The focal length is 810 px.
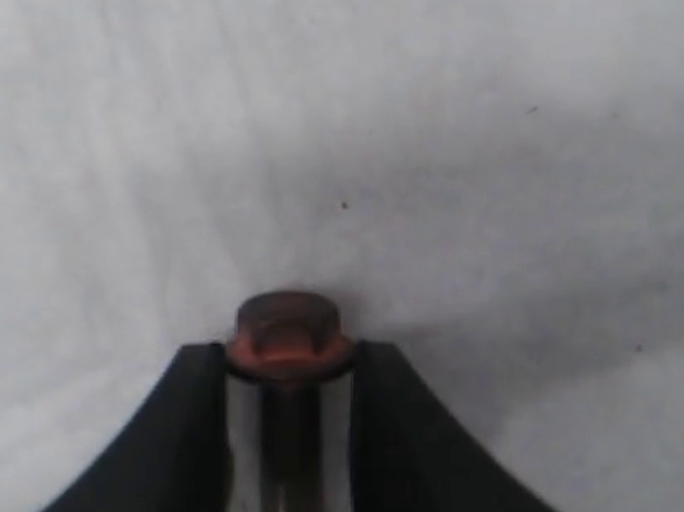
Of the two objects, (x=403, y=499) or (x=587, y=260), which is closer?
(x=403, y=499)

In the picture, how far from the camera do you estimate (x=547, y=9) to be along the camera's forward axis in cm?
12.9

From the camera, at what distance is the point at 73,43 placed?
12.3 cm

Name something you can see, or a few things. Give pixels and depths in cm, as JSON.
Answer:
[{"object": "rusty bolt", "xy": [288, 326], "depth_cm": 11.3}]

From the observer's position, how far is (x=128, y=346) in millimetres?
132

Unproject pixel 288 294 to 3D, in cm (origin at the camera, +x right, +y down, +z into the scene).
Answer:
(-0.8, 0.6, 12.7)

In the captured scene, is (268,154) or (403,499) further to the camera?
(268,154)

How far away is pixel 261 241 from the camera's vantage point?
131mm

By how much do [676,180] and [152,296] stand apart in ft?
0.282

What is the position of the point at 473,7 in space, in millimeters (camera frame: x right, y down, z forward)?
(21, -39, 128)

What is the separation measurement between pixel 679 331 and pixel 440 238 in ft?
0.137

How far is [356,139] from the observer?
13.0 cm

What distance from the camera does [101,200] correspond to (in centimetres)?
12.8

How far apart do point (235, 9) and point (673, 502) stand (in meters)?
0.108

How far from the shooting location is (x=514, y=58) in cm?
12.9

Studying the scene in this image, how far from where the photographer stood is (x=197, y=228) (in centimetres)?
13.0

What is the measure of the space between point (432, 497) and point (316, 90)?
0.069 meters
